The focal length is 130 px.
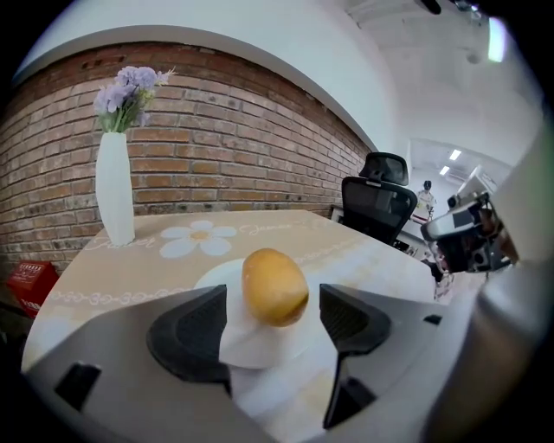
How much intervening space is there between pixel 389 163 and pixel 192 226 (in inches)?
40.90

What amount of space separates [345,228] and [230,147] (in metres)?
0.598

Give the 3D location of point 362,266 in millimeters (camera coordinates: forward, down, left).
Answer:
(253, 100, -190)

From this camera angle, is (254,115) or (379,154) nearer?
(254,115)

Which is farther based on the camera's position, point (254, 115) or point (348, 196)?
point (348, 196)

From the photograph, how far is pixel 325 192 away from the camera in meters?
1.009

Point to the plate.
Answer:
(260,350)

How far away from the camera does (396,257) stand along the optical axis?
30.1 cm

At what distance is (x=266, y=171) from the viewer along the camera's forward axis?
25.93 inches

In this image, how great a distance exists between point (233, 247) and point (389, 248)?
0.478 m

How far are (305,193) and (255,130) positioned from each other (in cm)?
50.8

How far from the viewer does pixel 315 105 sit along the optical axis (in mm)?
666

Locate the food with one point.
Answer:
[274,285]

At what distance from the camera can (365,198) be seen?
2.512 ft

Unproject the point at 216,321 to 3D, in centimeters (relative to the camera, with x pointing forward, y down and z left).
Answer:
(6.7, 6.3, 3.8)

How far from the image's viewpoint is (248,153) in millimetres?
572

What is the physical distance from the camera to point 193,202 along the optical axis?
509 mm

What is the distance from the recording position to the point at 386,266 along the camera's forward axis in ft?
0.832

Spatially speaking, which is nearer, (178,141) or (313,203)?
(178,141)
